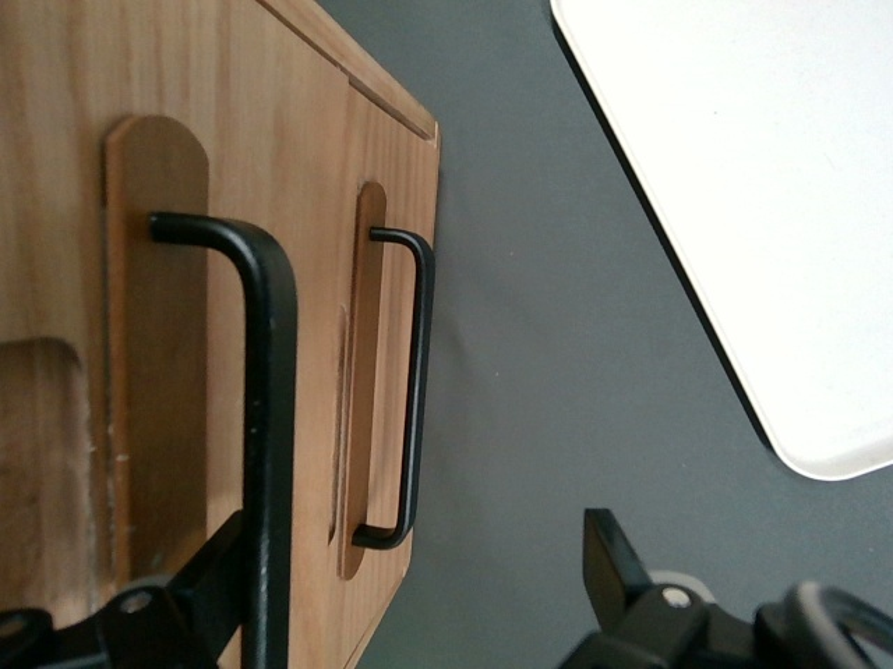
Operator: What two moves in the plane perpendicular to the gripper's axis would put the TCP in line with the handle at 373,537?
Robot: 3.4 cm left, then 7.1 cm down.
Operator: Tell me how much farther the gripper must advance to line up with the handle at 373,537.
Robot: 12.3 cm.
